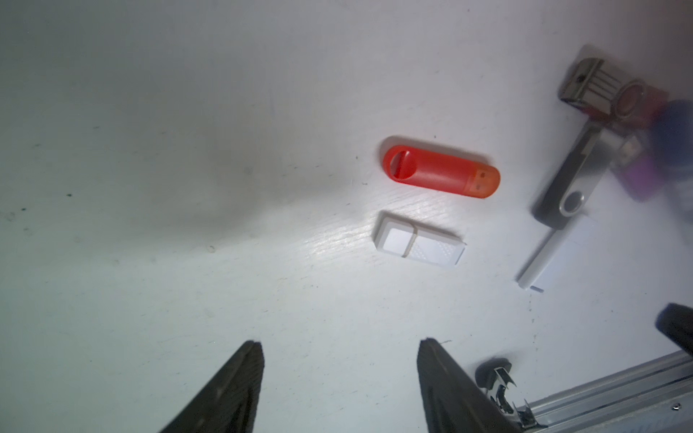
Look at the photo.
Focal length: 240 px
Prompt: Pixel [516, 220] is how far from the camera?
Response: 0.148 metres

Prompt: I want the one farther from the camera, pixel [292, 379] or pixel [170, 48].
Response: pixel [292, 379]

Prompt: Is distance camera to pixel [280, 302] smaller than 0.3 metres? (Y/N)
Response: Y

